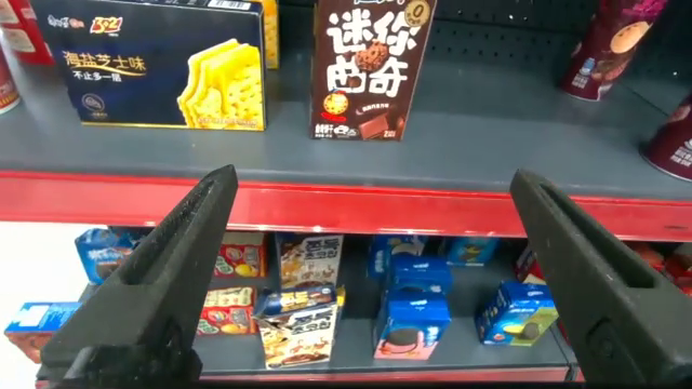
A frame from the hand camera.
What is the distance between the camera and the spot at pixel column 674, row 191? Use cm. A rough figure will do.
35

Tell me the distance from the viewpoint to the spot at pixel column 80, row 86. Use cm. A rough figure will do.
27

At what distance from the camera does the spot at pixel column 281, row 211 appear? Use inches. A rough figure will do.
11

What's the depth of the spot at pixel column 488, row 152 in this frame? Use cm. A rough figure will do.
35

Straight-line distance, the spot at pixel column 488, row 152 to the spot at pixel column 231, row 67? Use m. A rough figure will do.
0.24

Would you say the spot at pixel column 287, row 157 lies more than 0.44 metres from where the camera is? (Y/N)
N.

